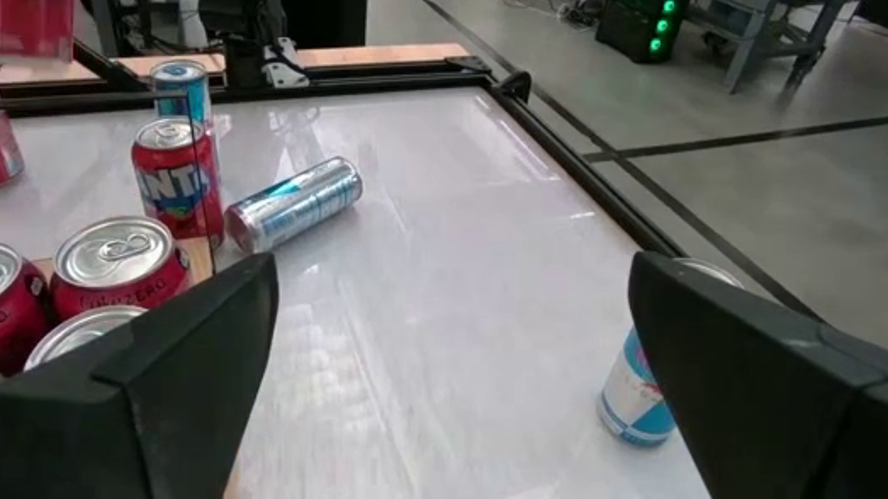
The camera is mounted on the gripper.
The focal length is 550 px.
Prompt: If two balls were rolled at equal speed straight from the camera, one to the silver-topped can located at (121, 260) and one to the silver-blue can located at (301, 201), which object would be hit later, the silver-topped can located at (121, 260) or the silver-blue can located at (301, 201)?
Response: the silver-blue can

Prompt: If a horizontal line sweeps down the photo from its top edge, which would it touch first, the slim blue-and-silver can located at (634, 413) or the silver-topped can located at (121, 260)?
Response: the silver-topped can

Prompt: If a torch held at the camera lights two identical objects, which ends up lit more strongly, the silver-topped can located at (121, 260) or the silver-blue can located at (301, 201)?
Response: the silver-topped can

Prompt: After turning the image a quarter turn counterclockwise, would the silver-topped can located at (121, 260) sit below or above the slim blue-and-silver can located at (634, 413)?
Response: below

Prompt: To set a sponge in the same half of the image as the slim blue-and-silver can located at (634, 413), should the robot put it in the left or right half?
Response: right

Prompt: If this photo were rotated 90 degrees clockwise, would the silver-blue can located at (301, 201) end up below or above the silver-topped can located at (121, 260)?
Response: below

